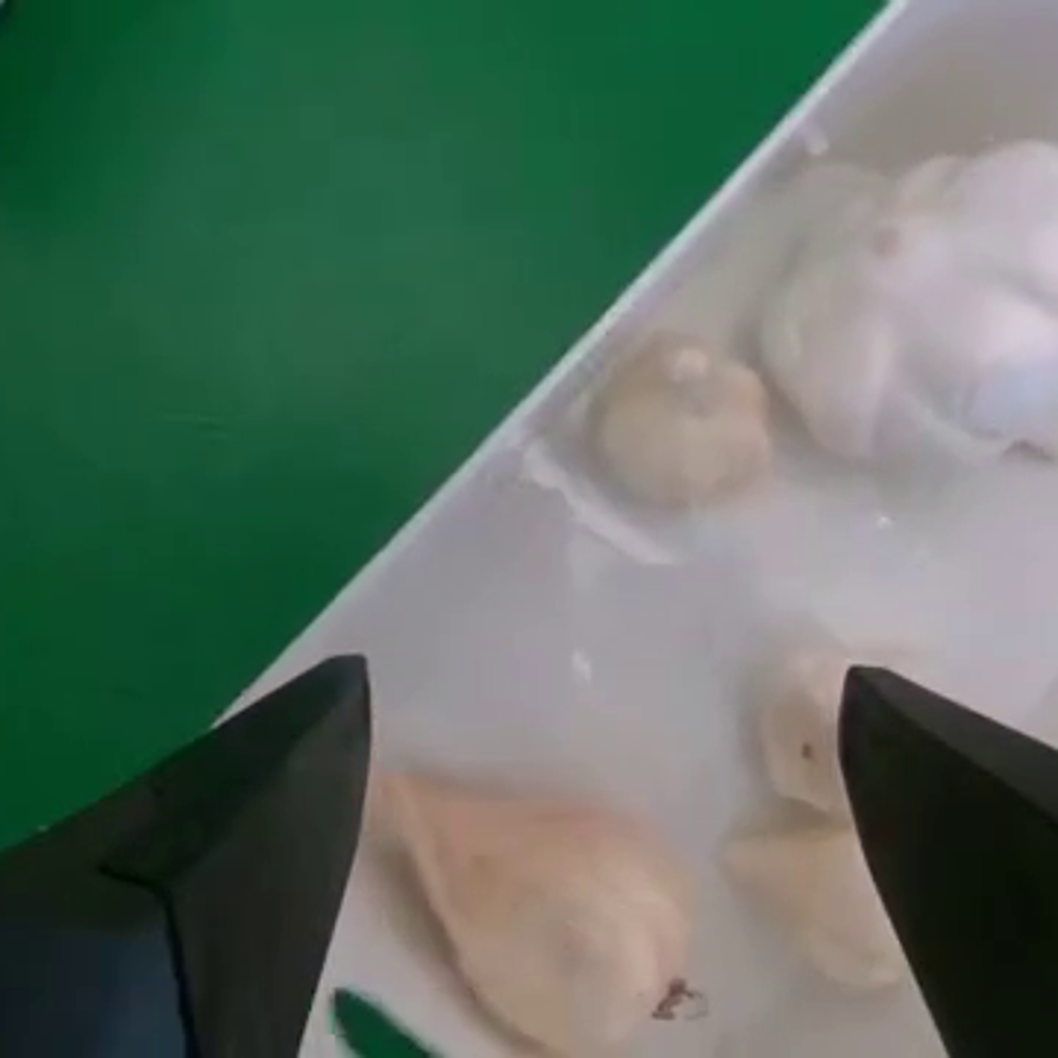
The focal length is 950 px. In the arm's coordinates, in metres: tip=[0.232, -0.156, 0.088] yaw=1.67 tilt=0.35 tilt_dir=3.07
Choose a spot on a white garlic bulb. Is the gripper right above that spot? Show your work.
White garlic bulb: pixel (800, 868)
Going straight down, the gripper lands at: (548, 616)
Gap right in the image ≈ 0.053 m
Gap up in the image ≈ -0.053 m
Image right, in the arm's axes = (cos(yaw), sin(yaw)) = (cos(1.67), sin(1.67)) = (-0.099, 0.995)
Image up, in the arm's axes = (-sin(yaw), cos(yaw)) = (-0.995, -0.099)
Move = gap right · image right + gap up · image up = 0.053 · (-0.099, 0.995) + (-0.053) · (-0.995, -0.099) = (0.047, 0.058) m
New position = tip + move = (0.232, -0.156) + (0.047, 0.058) = (0.279, -0.098) m
Distance to move = √(0.047² + 0.058²) = 0.075 m
Lined up (within 0.02 m)? 0.075 ≥ 0.02, so no
